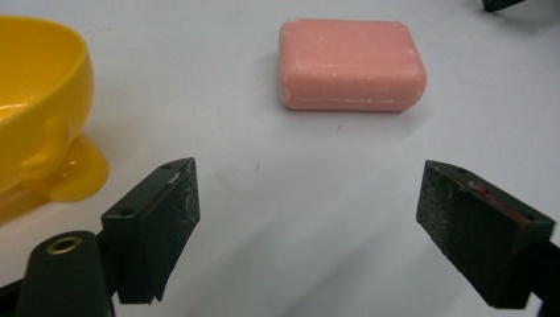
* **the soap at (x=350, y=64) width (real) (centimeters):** 5
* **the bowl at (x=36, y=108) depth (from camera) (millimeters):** 89
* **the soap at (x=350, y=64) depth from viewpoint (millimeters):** 145
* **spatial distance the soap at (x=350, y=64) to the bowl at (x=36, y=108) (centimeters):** 13
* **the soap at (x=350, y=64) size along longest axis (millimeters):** 74
